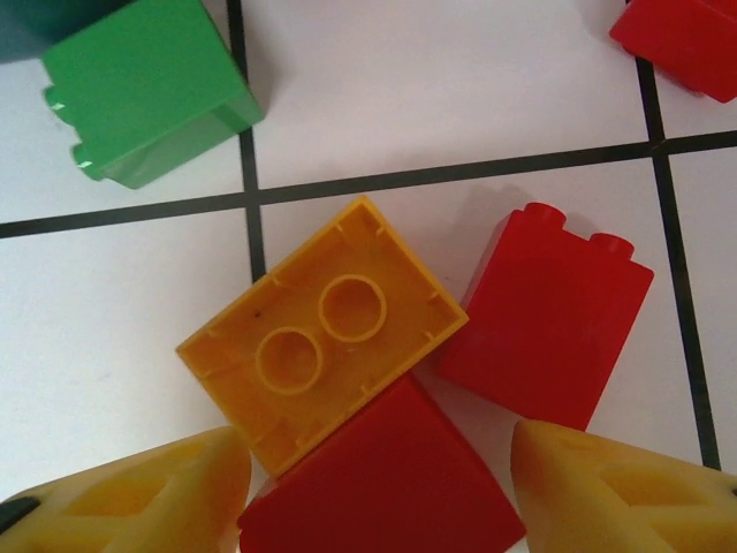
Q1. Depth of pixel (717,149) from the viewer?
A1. It's about 4.2 in away.

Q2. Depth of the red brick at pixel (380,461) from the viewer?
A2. It's about 3.1 in away.

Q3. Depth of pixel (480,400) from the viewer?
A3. It's about 4.2 in away.

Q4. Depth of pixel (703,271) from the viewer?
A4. It's about 4.2 in away.

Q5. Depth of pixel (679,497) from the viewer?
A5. It's about 2.6 in away.

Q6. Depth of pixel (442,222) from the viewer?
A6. It's about 4.3 in away.

